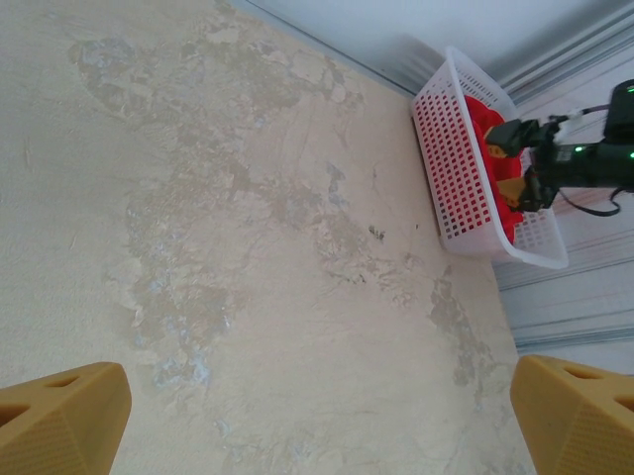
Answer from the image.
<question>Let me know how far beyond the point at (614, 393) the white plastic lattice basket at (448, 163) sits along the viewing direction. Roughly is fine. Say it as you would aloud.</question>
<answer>Fifty centimetres</answer>
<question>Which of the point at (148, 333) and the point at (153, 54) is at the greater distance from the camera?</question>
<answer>The point at (153, 54)</answer>
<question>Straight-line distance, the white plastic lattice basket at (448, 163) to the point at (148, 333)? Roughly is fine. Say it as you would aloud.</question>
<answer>Forty-seven centimetres</answer>
